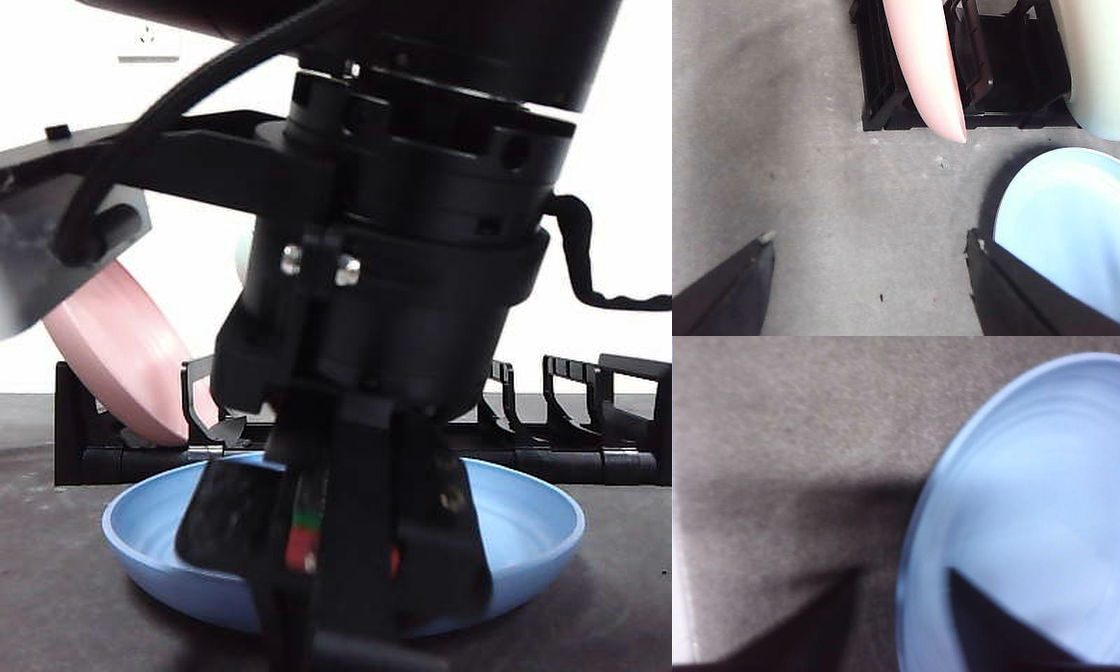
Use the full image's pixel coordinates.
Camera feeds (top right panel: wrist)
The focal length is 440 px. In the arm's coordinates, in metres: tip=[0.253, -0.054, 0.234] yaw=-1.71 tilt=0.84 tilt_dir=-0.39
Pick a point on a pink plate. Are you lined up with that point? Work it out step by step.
Pink plate: at (918, 24)
Spot straight below the gripper: (793, 307)
Gap right in the image ≈ 0.042 m
Gap up in the image ≈ 0.135 m
Image right, in the arm's axes = (cos(yaw), sin(yaw)) = (cos(-1.71), sin(-1.71)) = (-0.139, -0.990)
Image up, in the arm's axes = (-sin(yaw), cos(yaw)) = (0.990, -0.139)
Move = gap right · image right + gap up · image up = 0.042 · (-0.139, -0.990) + 0.135 · (0.990, -0.139) = (0.128, -0.060) m
New position = tip + move = (0.253, -0.054) + (0.128, -0.060) = (0.381, -0.114) m
Distance to move = √(0.128² + (-0.060)²) = 0.141 m
Lined up (within 0.02 m)? 0.141 ≥ 0.02, so no
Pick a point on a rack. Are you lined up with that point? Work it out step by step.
Rack: at (999, 54)
Spot straight below the gripper: (793, 307)
Gap right in the image ≈ 0.176 m
Gap up in the image ≈ 0.230 m
Image right, in the arm's axes = (cos(yaw), sin(yaw)) = (cos(-1.71), sin(-1.71)) = (-0.139, -0.990)
Image up, in the arm's axes = (-sin(yaw), cos(yaw)) = (0.990, -0.139)
Move = gap right · image right + gap up · image up = 0.176 · (-0.139, -0.990) + 0.230 · (0.990, -0.139) = (0.203, -0.206) m
New position = tip + move = (0.253, -0.054) + (0.203, -0.206) = (0.456, -0.260) m
Distance to move = √(0.203² + (-0.206)²) = 0.289 m
Lined up (within 0.02 m)? 0.289 ≥ 0.02, so no
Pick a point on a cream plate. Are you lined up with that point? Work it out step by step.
Cream plate: at (1090, 24)
Spot straight below the gripper: (793, 307)
Gap right in the image ≈ 0.161 m
Gap up in the image ≈ 0.162 m
Image right, in the arm's axes = (cos(yaw), sin(yaw)) = (cos(-1.71), sin(-1.71)) = (-0.139, -0.990)
Image up, in the arm's axes = (-sin(yaw), cos(yaw)) = (0.990, -0.139)
Move = gap right · image right + gap up · image up = 0.161 · (-0.139, -0.990) + 0.162 · (0.990, -0.139) = (0.138, -0.182) m
New position = tip + move = (0.253, -0.054) + (0.138, -0.182) = (0.391, -0.236) m
Distance to move = √(0.138² + (-0.182)²) = 0.228 m
Lined up (within 0.02 m)? 0.228 ≥ 0.02, so no
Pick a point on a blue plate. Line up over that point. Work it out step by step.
Blue plate: at (1095, 234)
Spot straight below the gripper: (793, 307)
Gap right in the image ≈ 0.267 m
Gap up in the image ≈ 0.067 m
Image right, in the arm's axes = (cos(yaw), sin(yaw)) = (cos(-1.71), sin(-1.71)) = (-0.139, -0.990)
Image up, in the arm's axes = (-sin(yaw), cos(yaw)) = (0.990, -0.139)
Move = gap right · image right + gap up · image up = 0.267 · (-0.139, -0.990) + 0.067 · (0.990, -0.139) = (0.029, -0.274) m
New position = tip + move = (0.253, -0.054) + (0.029, -0.274) = (0.282, -0.328) m
Distance to move = √(0.029² + (-0.274)²) = 0.276 m
Lined up already (within 0.02 m)? 0.276 ≥ 0.02, so no
